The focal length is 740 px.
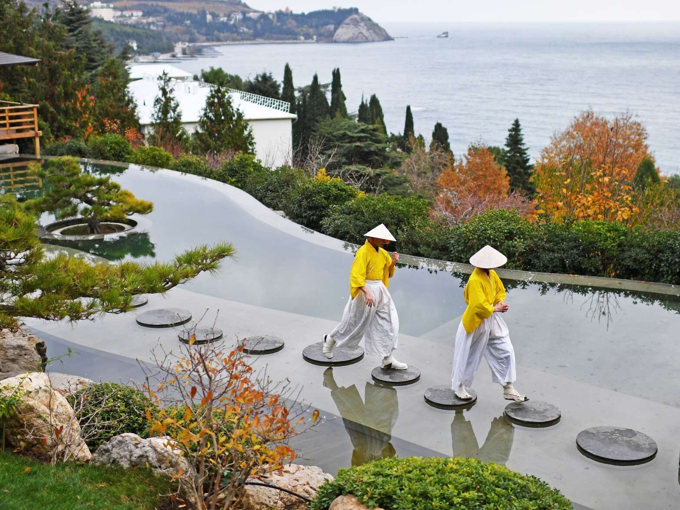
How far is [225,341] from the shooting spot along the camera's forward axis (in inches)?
356

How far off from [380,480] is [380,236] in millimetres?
3840

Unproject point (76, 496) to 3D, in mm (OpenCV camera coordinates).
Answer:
(-1755, 1608, 4970)

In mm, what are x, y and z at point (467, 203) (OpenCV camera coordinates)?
(4575, -1829, 26147)

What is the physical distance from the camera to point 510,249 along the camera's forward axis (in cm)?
1213

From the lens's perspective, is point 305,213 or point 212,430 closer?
point 212,430

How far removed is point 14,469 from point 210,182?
14251 mm

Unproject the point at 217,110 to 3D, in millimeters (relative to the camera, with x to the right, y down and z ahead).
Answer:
(-4876, -5743, 29479)

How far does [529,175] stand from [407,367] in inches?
1626

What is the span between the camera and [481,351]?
7.36m

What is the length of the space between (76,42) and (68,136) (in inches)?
963

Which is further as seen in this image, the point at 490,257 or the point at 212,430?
the point at 490,257

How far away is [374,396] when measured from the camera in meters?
7.68

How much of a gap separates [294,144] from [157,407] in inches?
1950

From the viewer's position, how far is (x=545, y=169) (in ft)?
114

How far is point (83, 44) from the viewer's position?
162 feet

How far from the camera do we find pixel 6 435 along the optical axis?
5805 mm

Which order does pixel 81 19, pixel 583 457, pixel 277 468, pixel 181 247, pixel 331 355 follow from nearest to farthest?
1. pixel 277 468
2. pixel 583 457
3. pixel 331 355
4. pixel 181 247
5. pixel 81 19

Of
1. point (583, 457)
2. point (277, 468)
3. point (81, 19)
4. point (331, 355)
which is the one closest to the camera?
point (277, 468)

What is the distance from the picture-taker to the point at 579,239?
11873mm

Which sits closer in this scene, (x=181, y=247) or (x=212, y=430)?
(x=212, y=430)

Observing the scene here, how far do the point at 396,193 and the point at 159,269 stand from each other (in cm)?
2663

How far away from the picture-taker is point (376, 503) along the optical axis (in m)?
4.48
